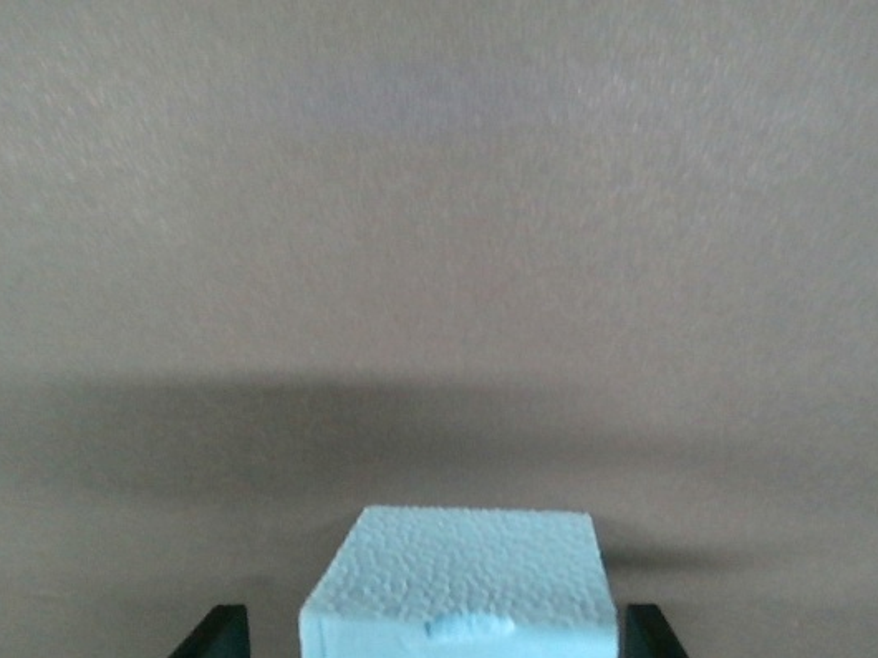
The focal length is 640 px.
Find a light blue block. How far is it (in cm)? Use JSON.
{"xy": [459, 625], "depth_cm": 11.3}
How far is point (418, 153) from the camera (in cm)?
15.3
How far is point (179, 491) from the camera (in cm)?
17.2
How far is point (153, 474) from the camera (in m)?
0.172
